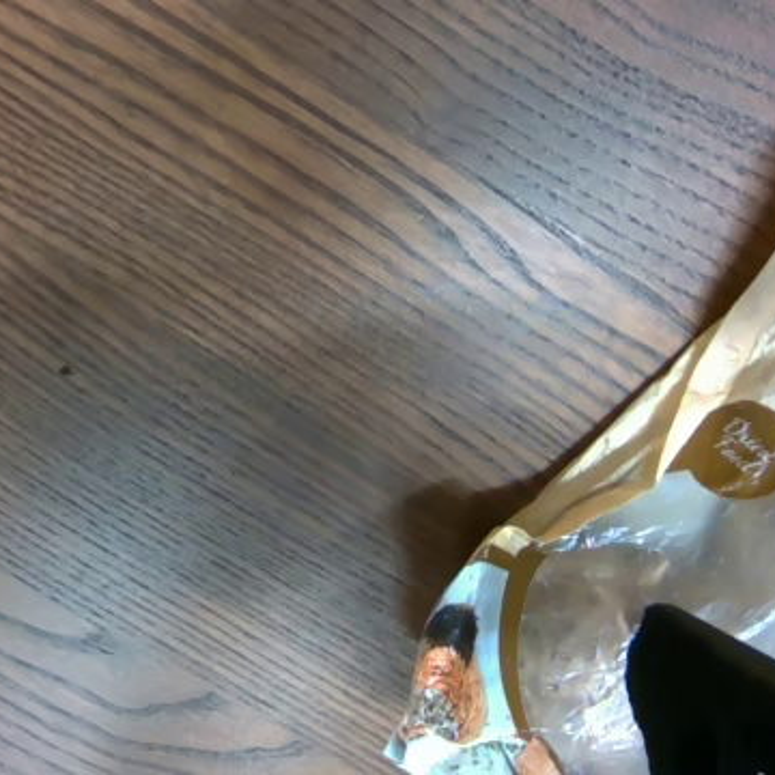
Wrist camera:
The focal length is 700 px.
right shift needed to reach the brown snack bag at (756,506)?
Yep

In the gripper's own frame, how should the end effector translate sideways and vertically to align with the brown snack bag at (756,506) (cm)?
The gripper should go 10.8 centimetres to the right and 2.3 centimetres down.

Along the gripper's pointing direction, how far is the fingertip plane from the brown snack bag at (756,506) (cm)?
I'd say 6.1 centimetres.

